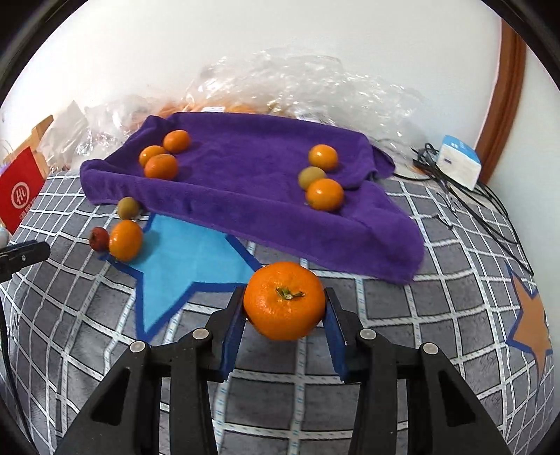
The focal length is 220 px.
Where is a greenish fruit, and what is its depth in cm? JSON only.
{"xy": [312, 177], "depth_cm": 20.2}
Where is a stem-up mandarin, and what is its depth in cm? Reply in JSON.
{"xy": [284, 301], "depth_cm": 9.4}
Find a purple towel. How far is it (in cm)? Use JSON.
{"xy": [245, 168], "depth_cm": 24.0}
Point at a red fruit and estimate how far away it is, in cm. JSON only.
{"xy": [99, 238], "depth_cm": 14.5}
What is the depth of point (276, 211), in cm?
15.1
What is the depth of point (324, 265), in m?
0.161
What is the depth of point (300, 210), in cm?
14.9
